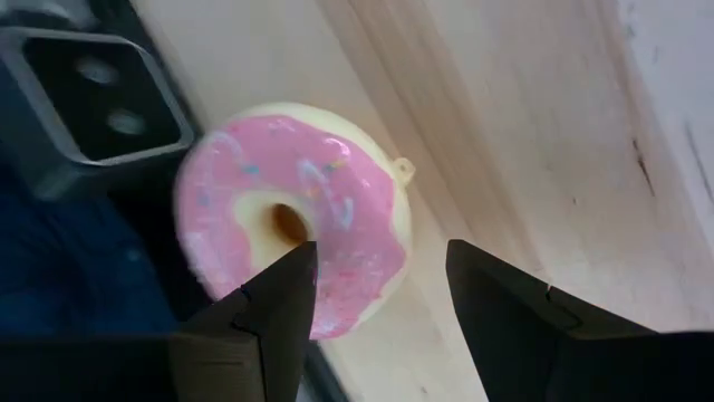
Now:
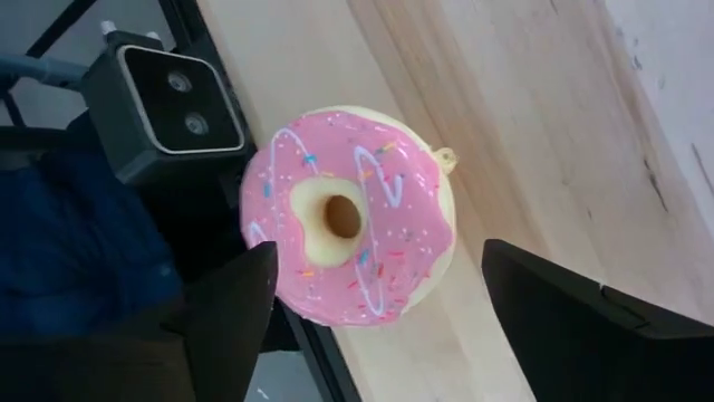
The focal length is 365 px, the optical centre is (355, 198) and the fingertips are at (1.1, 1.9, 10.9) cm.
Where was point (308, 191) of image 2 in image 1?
[251, 202]
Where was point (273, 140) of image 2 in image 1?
[209, 144]
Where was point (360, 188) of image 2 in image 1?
[308, 203]
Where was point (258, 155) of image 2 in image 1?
[195, 160]
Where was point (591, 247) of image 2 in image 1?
[575, 232]
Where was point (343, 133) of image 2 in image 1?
[287, 143]
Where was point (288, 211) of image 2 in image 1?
[229, 223]
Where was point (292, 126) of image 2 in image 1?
[231, 131]
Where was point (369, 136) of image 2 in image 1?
[317, 149]
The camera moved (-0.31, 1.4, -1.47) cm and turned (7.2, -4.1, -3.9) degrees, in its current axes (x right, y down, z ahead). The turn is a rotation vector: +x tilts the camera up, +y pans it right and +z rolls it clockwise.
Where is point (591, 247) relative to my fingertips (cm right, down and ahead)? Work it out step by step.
In image 1: (575, 232)
Lens distortion: small
With the camera's turn undone = (575, 232) rotated by (-7.2, 4.1, 3.9) degrees = (613, 299)
Parallax in y = 299 - 247 = 52 px
Pixels from centre = 299 - 198 = 101 px
Depth = (focal length × move down - pixels from centre × move ahead) / parallax = (365 × 1.4 - 101 × (-1.47)) / 52 = (511 - (-148.47)) / 52 = 659.47 / 52 = 12.7 cm
Right of the camera = (x - centre x) × depth / focal length = (591 - 355) × 12.7 / 365 = 8.2 cm
Down from the camera = (y - centre y) × depth / focal length = (247 - 198) × 12.7 / 365 = 1.7 cm
From the fingertips = (right, down, depth) - fingertips = (8.2, 1.7, 12.7) - (1.1, 1.9, 10.9) = (7.1, -0.2, 1.8) cm
Would closing now pinch that exact spot? no
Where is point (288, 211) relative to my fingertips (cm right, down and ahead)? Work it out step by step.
In image 1: (229, 223)
Lens distortion: small
With the camera's turn undone = (229, 223) rotated by (-7.2, 4.1, 3.9) degrees = (253, 261)
Parallax in y = 261 - 211 = 50 px
Pixels from centre = 261 - 198 = 63 px
Depth = (focal length × move down - pixels from centre × move ahead) / parallax = (365 × 1.4 - 63 × (-1.47)) / 50 = (511 - (-92.61)) / 50 = 603.61 / 50 = 12.1 cm
Right of the camera = (x - centre x) × depth / focal length = (288 - 355) × 12.1 / 365 = -2.2 cm
Down from the camera = (y - centre y) × depth / focal length = (211 - 198) × 12.1 / 365 = 0.4 cm
From the fingertips = (right, down, depth) - fingertips = (-2.2, 0.4, 12.1) - (1.1, 1.9, 10.9) = (-3.3, -1.5, 1.2) cm
Would closing now pinch that exact spot? no
